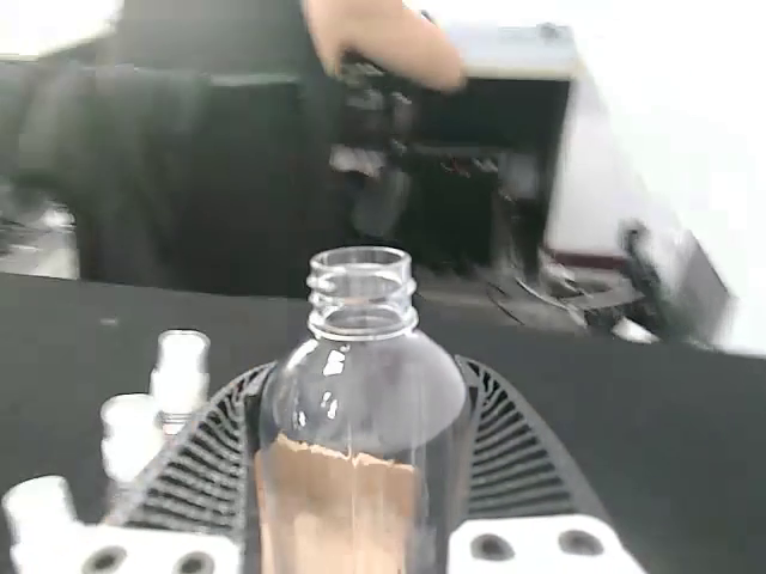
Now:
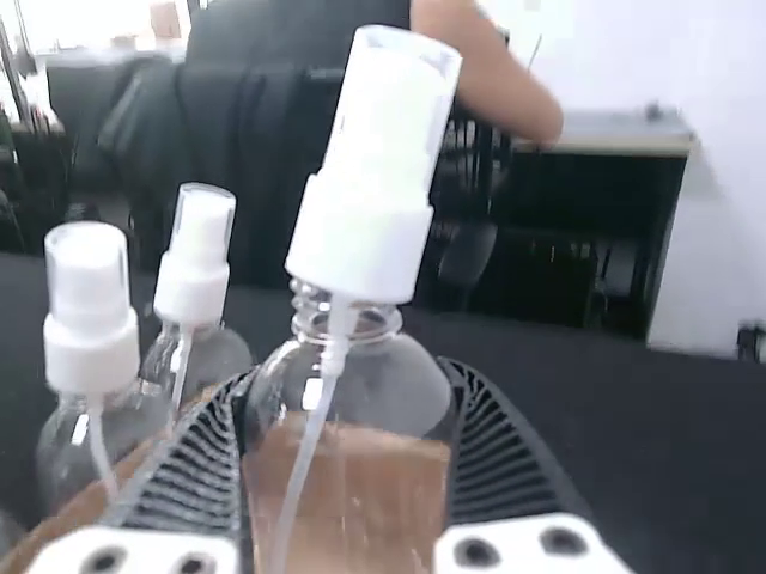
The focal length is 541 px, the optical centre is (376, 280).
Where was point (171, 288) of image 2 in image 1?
[160, 389]
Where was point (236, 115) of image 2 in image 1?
[149, 122]
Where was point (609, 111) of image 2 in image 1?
[508, 27]
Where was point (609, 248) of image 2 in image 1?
[511, 163]
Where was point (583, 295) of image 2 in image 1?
[490, 209]
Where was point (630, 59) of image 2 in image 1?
out of view
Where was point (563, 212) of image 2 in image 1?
[468, 132]
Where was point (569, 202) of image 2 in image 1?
[473, 123]
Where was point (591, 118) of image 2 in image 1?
[491, 37]
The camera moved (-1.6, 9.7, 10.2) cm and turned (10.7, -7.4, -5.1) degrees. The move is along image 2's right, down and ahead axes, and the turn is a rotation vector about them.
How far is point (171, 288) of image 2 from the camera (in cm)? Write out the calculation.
In image 1: (160, 389)
Lens distortion: small
Without the rotation = (160, 389) rotated by (-10.7, 7.4, 5.1) degrees = (215, 475)
Disparity in y = 475 - 288 = 187 px
Pixels from centre = 475 - 280 = 195 px
Depth = (focal length × move down - pixels from centre × move ahead) / disparity = (541 × 9.7 - 195 × 10.2) / 187 = (5247.7 - 1989) / 187 = 3258.7 / 187 = 17.4 cm
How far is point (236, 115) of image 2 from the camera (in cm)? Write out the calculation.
In image 1: (149, 122)
Lens distortion: small
Without the rotation = (149, 122) rotated by (-10.7, 7.4, 5.1) degrees = (243, 217)
Disparity in y = 217 - 115 = 102 px
Pixels from centre = 217 - 280 = -63 px
Depth = (focal length × move down - pixels from centre × move ahead) / disparity = (541 × 9.7 - (-63) × 10.2) / 102 = (5247.7 - (-642.6)) / 102 = 5890.3 / 102 = 57.7 cm
